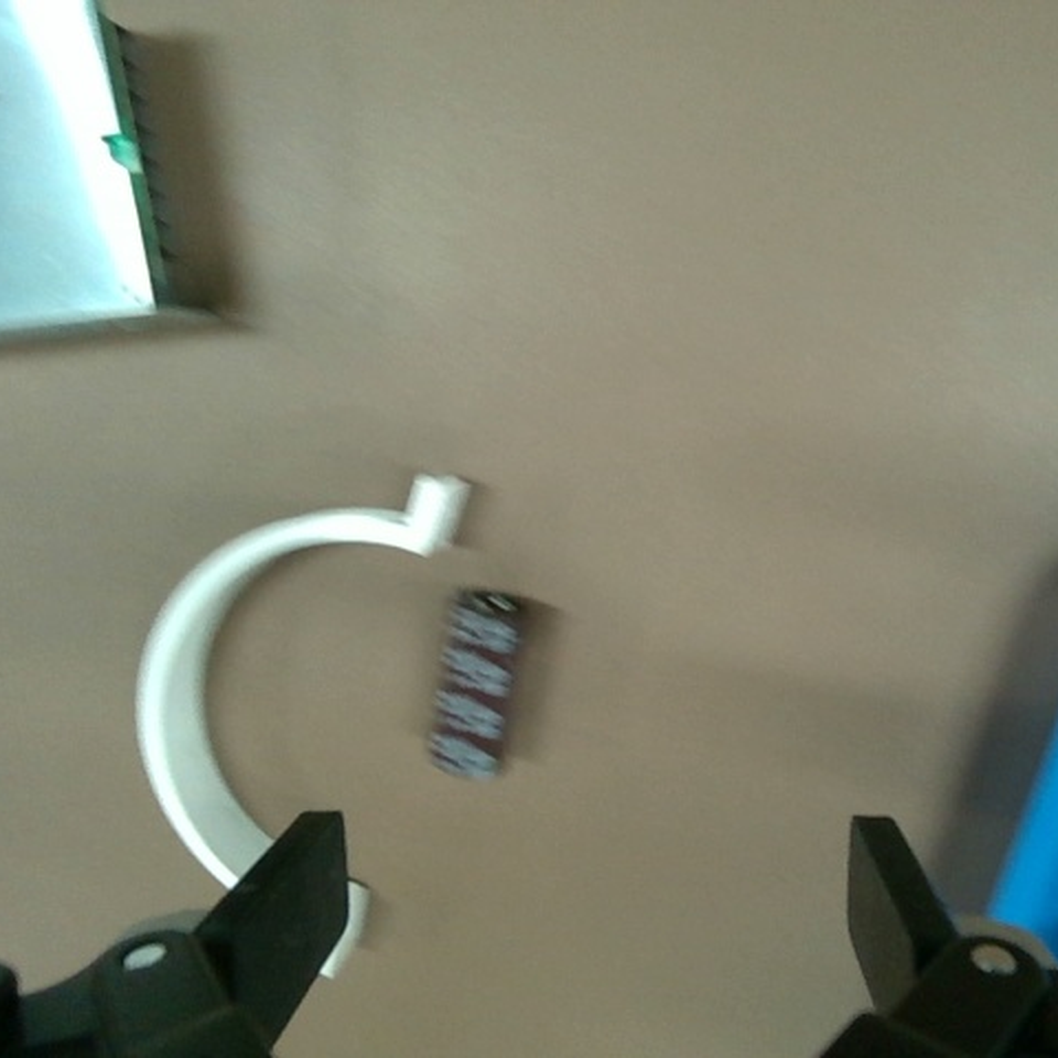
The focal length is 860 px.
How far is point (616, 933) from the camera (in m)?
0.341
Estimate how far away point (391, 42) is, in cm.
27.8
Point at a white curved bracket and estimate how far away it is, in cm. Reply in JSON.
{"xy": [173, 684], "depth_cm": 31.4}
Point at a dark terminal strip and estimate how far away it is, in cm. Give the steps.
Position in the image: (481, 684)
Edges: (460, 774), (492, 591)
Apparent size = sqrt((492 - 460)^2 + (774 - 591)^2) = 186 px
Physical size: about 6.5 cm
Distance = focal length * physical size / apparent size = 860 * 6.5 / 186 = 30.1 cm
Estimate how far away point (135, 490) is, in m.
0.315
